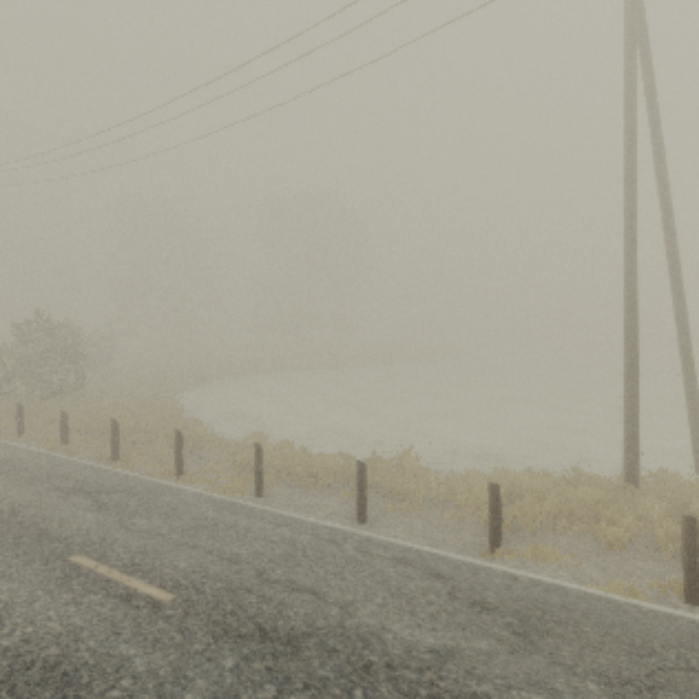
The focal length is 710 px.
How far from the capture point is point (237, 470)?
1540cm

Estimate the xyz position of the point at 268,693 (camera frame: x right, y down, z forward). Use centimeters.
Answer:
(-72, 296, 638)

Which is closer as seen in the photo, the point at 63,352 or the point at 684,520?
the point at 684,520

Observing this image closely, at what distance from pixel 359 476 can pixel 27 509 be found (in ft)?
18.7

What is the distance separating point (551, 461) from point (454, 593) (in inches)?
408

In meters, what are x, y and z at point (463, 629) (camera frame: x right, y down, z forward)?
(1.16, 2.87, 7.65)

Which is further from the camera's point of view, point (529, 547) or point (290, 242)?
point (290, 242)

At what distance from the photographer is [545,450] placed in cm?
1989

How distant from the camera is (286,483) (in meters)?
15.0

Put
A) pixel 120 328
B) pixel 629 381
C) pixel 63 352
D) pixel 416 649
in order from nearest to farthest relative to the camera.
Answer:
pixel 416 649 < pixel 629 381 < pixel 63 352 < pixel 120 328

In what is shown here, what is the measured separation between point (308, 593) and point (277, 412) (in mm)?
19513

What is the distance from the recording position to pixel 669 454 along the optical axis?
19.2 m

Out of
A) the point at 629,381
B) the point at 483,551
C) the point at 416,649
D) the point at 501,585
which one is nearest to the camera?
the point at 416,649

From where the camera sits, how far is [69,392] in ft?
94.1

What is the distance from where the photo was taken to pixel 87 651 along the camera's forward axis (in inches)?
282

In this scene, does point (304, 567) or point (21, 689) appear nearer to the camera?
point (21, 689)

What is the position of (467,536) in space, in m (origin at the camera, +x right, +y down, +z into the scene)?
(1.84, 2.91, 11.51)

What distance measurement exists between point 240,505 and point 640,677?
7553 mm

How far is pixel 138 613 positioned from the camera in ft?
26.2

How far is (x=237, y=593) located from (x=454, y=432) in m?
15.2
